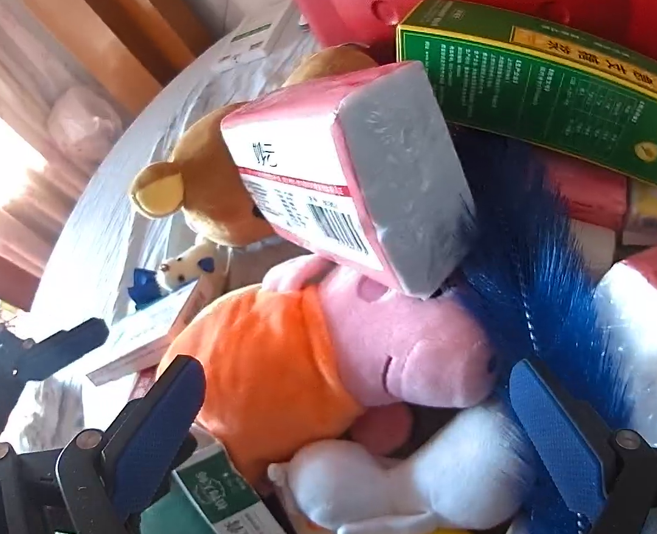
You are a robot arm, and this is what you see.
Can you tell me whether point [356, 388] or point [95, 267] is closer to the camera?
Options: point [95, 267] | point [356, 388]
point [356, 388]
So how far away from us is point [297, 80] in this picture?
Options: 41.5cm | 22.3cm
22.3cm
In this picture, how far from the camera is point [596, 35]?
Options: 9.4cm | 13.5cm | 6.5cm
13.5cm
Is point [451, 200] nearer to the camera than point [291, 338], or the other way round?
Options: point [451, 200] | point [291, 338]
point [451, 200]
